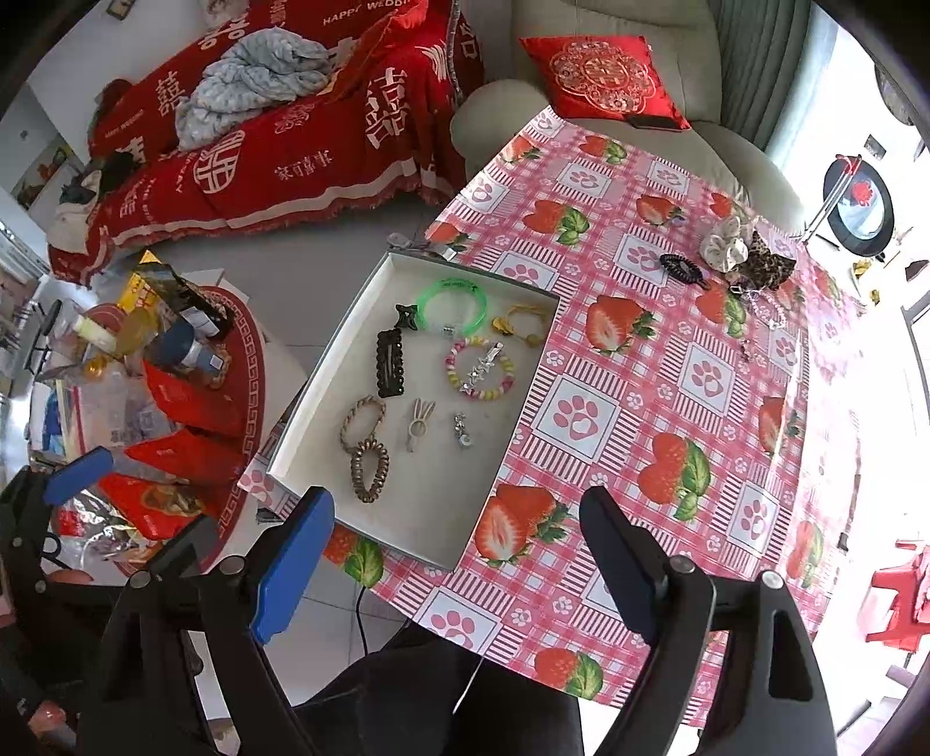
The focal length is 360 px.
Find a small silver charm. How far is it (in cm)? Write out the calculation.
Location: (460, 429)
Opposite edges: (456, 413), (466, 447)
Size in the image = sqrt((466 - 456)^2 + (447 - 413)^2) = 35 px
Real size: about 3.5 cm
Depth = focal length * real size / size in the image = 360 * 3.5 / 35 = 36.0 cm
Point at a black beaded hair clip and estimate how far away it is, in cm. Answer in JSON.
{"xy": [679, 266], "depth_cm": 38.5}
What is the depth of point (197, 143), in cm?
88.6
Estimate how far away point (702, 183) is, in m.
0.449
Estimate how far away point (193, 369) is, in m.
0.557
